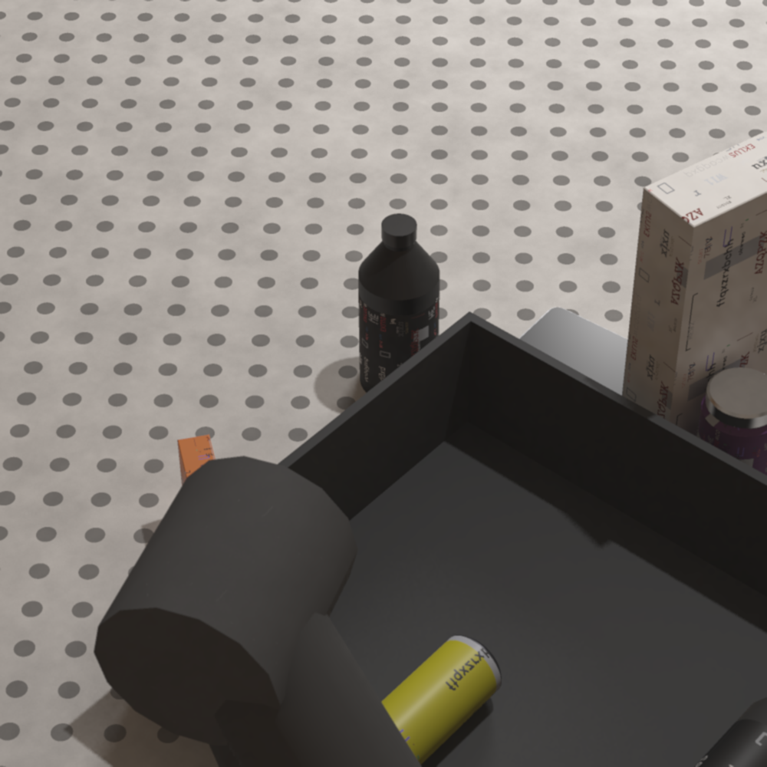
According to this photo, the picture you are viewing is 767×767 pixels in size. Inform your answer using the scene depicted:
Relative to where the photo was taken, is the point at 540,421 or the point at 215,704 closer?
the point at 215,704

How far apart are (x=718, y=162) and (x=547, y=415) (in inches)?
10.36

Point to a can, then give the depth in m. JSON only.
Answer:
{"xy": [443, 693], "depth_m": 1.529}

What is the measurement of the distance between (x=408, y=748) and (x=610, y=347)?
90.5cm

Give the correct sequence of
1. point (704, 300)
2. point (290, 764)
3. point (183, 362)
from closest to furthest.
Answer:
point (290, 764)
point (704, 300)
point (183, 362)

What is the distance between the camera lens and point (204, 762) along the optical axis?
1.549m

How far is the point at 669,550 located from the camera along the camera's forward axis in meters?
1.698

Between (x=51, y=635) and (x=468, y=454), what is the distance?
1.270 ft

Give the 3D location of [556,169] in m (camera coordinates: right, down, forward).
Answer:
(0.172, -0.213, 2.073)

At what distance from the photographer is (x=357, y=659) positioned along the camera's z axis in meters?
1.617

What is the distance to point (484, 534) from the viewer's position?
1711mm

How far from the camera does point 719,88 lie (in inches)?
85.55

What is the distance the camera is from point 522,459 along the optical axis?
1774mm

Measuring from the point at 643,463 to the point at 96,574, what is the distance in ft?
1.481

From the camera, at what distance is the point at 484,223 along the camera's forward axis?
2012mm

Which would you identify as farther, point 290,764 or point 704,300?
point 704,300

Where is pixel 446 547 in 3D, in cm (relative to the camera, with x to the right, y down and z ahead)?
(5.2, 13.4, 170.1)

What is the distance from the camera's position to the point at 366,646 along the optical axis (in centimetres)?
162.5
